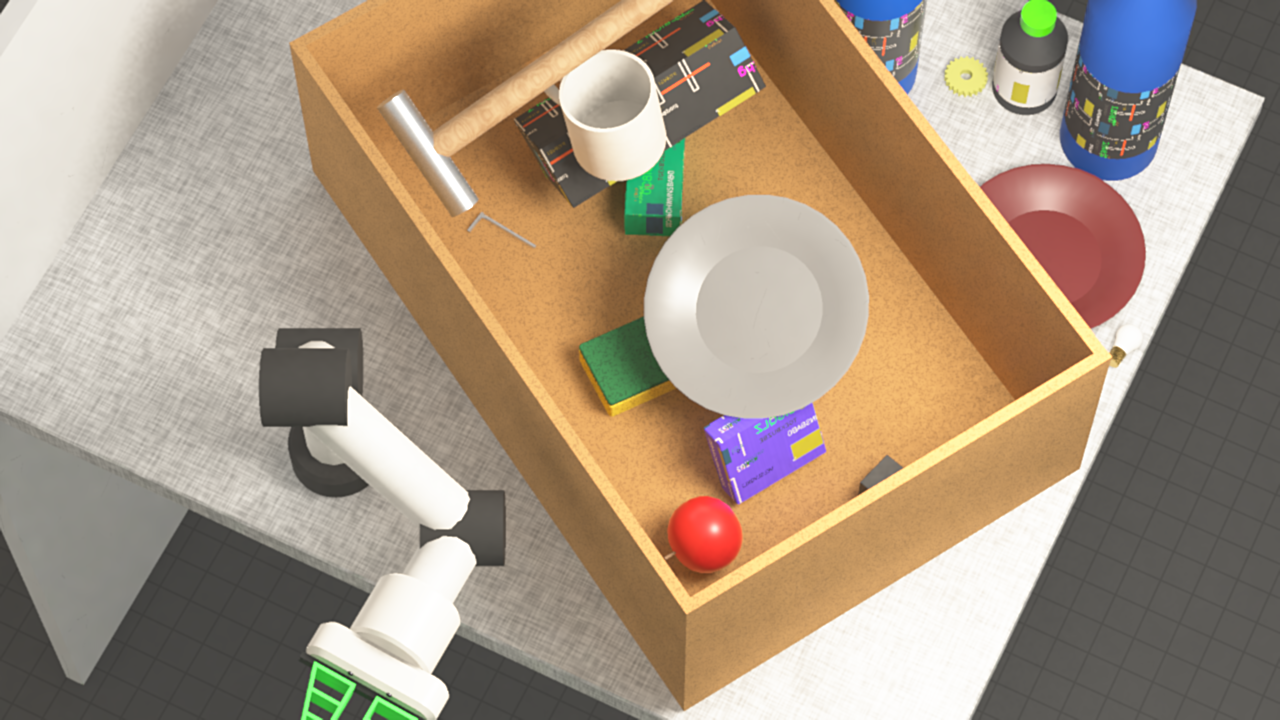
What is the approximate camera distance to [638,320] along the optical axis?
9.547 ft

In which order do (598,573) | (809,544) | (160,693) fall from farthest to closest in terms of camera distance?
(160,693), (598,573), (809,544)

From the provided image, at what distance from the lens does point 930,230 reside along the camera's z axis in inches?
113.25

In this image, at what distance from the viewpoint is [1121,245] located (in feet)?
9.71

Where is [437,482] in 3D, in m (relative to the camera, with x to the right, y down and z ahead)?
(-0.158, 0.096, 2.666)

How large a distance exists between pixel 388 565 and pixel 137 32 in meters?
0.51

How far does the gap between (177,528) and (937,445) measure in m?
1.04

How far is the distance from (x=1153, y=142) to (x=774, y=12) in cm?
35.0

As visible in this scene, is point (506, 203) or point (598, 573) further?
point (506, 203)

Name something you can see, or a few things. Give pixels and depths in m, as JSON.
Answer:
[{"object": "gear", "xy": [963, 84], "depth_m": 3.037}, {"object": "hex key", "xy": [501, 227], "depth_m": 2.978}]

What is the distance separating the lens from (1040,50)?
294.6 centimetres

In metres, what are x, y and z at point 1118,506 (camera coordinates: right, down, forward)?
(0.509, 0.156, 3.625)

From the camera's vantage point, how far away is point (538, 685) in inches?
139.38

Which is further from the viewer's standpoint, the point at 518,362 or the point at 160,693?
the point at 160,693

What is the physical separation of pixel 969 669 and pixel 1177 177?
503 millimetres

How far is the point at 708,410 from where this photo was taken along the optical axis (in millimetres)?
2905

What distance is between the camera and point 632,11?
9.259ft

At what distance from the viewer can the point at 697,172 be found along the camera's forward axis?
300.5 centimetres
